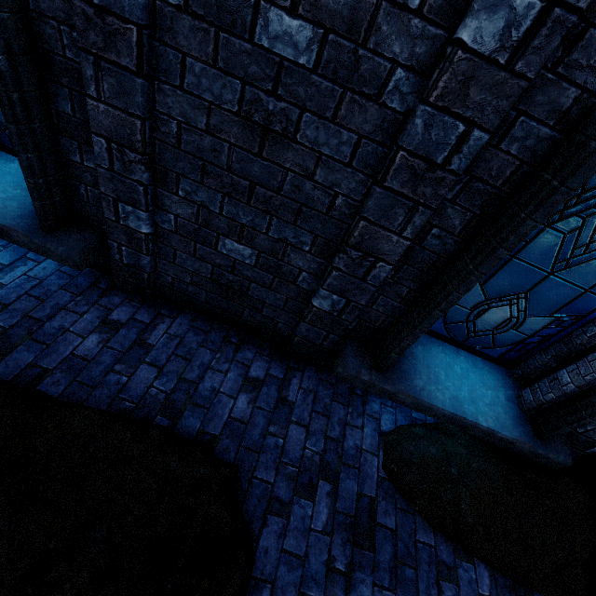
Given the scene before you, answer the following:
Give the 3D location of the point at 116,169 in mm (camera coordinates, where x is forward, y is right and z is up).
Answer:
(2285, -1389, 989)

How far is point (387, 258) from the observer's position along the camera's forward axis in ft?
7.32

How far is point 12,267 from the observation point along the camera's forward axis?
9.80ft

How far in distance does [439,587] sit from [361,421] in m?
1.33

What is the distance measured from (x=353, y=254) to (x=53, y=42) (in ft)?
7.79

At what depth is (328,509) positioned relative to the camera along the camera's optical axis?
2475mm

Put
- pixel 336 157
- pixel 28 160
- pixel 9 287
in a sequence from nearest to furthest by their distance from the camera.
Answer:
pixel 336 157 → pixel 28 160 → pixel 9 287

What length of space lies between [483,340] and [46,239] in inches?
169

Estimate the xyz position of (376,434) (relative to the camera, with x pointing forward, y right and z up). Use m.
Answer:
(3.07, 0.81, -1.40)

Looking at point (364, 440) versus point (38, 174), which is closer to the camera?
point (38, 174)

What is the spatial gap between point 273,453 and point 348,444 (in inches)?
30.1

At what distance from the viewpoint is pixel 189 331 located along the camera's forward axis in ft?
10.4

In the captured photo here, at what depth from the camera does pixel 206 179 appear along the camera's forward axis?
7.34ft

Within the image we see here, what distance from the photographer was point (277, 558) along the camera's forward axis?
7.11 ft

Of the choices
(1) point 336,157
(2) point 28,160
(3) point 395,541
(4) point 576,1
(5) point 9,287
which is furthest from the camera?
(5) point 9,287

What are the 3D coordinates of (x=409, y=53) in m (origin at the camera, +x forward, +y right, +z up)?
(1.51, 0.56, 1.24)

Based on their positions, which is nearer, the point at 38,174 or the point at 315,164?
the point at 315,164

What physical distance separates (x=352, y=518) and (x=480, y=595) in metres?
1.18

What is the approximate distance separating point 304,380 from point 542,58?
2910 mm

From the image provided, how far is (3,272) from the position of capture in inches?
115

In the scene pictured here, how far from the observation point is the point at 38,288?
293 centimetres

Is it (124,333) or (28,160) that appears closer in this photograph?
(28,160)

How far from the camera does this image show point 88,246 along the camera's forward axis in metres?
2.70
